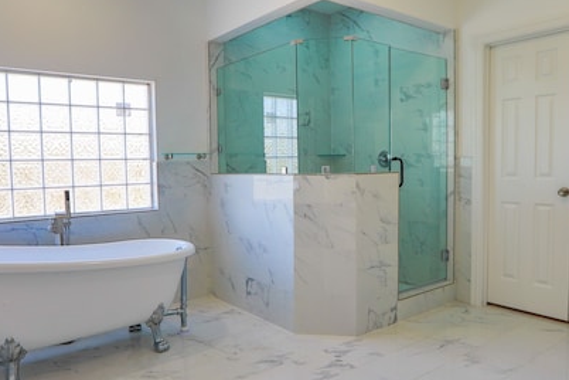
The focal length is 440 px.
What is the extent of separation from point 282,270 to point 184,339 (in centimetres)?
77

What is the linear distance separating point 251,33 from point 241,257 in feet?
5.88

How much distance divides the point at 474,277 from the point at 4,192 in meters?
3.44

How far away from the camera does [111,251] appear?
2.95m

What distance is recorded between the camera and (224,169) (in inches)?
146

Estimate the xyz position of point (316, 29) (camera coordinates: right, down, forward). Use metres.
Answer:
(0.28, -1.41, 3.89)

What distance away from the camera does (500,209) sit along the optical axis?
3280 mm

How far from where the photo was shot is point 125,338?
9.34ft

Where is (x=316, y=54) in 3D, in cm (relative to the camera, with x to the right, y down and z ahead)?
(23, -96, 313)

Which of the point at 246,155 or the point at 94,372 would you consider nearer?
the point at 94,372

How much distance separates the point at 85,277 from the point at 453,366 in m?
2.01

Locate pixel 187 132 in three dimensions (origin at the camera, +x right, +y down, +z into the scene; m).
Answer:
(-0.79, -0.47, 3.62)

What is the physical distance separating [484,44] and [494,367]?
223cm

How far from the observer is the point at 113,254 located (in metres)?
2.93

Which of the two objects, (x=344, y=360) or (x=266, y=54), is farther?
(x=266, y=54)

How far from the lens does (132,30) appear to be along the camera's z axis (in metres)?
3.33

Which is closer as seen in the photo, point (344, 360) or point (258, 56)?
point (344, 360)

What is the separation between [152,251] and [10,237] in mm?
935

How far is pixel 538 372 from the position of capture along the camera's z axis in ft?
7.47

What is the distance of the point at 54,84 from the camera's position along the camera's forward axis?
3.12 m

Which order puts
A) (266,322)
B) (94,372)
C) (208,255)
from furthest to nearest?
(208,255)
(266,322)
(94,372)

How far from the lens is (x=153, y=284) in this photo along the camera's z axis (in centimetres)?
254

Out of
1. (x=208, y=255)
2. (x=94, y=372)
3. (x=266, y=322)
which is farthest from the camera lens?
(x=208, y=255)
